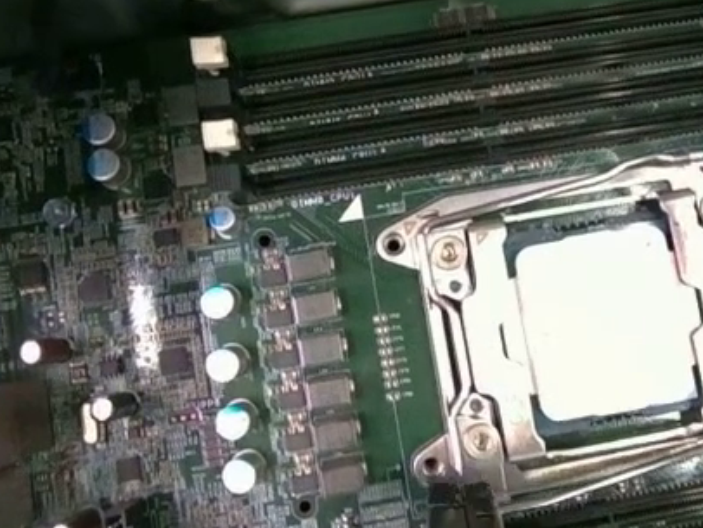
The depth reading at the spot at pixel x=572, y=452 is 16.4cm.
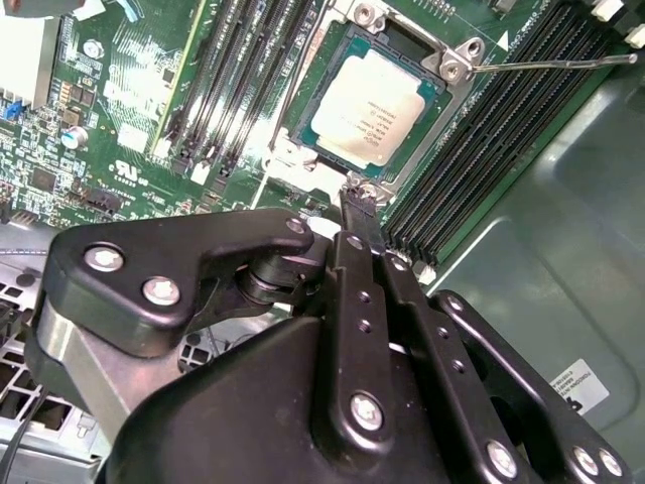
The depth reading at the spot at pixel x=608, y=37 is 17.0cm.
